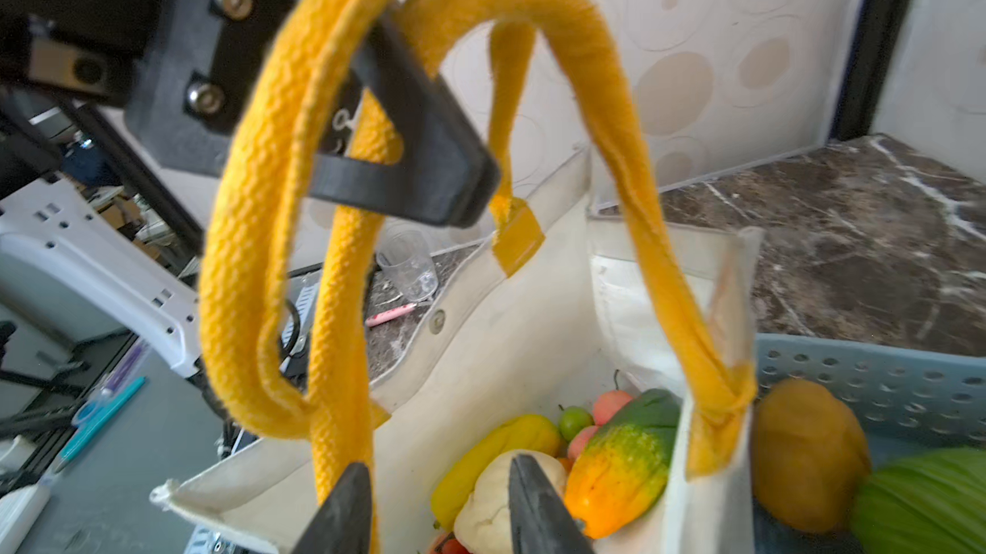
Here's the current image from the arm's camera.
Ignoring sideways offset, the orange-green fruit at <621, 465> is ahead of the fingertips along the tool axis by 10 centimeters.
In the wrist camera view, aligning the jaws with the yellow strap handle at <261, 158> takes a move of 3 centimeters to the left and 7 centimeters up.
Taken left-right from the claw, the orange-green fruit at <621, 465> is located 12 centimeters to the right.
